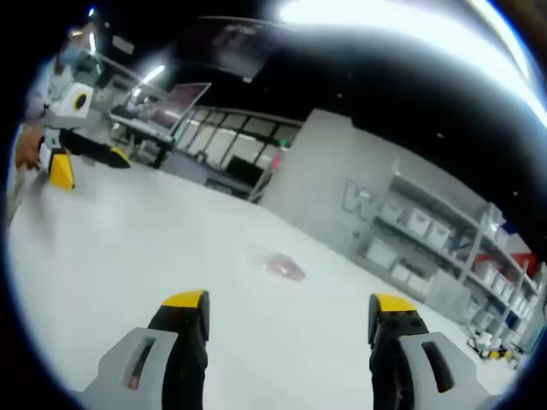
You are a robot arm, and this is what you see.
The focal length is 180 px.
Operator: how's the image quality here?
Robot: a bit blurry with bright glare up top
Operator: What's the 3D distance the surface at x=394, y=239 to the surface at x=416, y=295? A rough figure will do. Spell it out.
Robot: Ninety-two centimetres.
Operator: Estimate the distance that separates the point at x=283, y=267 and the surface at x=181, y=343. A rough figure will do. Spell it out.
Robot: Thirty-one centimetres.
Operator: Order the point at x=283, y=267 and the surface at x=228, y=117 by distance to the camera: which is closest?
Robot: The point at x=283, y=267.
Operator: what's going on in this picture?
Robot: a gripper with yellow-tipped fingers is held over a white surface with a small pinkish item on it, in a room with shelves and screens in the background.
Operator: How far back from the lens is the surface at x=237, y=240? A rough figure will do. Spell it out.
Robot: Forty-one centimetres.
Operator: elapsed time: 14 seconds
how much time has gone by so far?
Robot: 14 seconds have gone by.
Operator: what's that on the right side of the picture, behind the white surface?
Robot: shelves holding white bins
